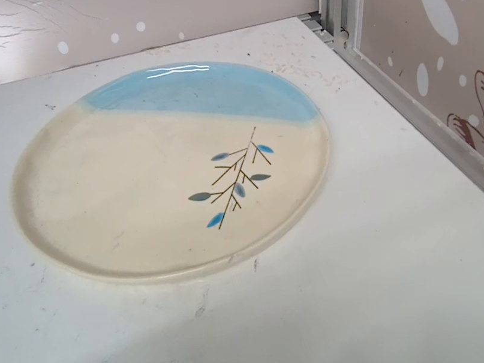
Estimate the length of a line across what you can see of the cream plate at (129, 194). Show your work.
Real span ≈ 20.8 cm
Edges: (13, 200), (329, 141)
Span in pixels = √((329 − 13)² + (200 − 141)²) = 321 px
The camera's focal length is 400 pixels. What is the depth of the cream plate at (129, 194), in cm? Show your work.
Depth = focal length × real span ÷ span in pixels = 400 × 20.8 ÷ 321 = 25.9 cm
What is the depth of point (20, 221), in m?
0.242
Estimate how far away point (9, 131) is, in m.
0.318
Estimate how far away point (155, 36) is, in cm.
45.4
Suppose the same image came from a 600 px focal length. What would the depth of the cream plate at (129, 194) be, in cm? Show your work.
Depth = focal length × real span ÷ span in pixels = 600 × 20.8 ÷ 321 = 38.9 cm
